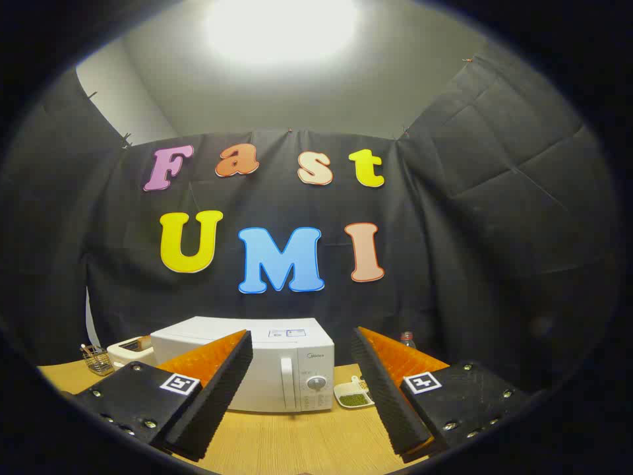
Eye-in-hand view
**Question:** depth of the vertical handle at (288, 384)
**Answer:** It's about 326 millimeters away.

**Question:** Please report the distance between the lens and the surface at (384, 289).
**Answer:** Somewhere near 875 millimeters.

**Question:** What's the length of the vector from the round dial at (316, 382) to the vertical handle at (288, 384)?
**Answer:** Looks like 55 millimeters.

**Question:** which is deeper the surface at (177, 189) or the round dial at (316, 382)
**Answer:** Looks like the surface at (177, 189).

**Question:** Can you estimate how far the surface at (289, 334) is from the surface at (384, 289)?
**Answer:** They're about 574 millimeters apart.

**Question:** From the viewpoint of this shot, is the surface at (390, 216) under 2000 millimeters away? Write 1 for yes and 0 for no.
**Answer:** 1

**Question:** I need to know: is the surface at (362, 258) over 600 millimeters from the camera? Write 1 for yes and 0 for no.
**Answer:** 1

**Question:** For the surface at (410, 250) and the surface at (289, 334), how much farther from the camera is the first?
**Answer:** The surface at (410, 250) sits 486 millimeters further back.

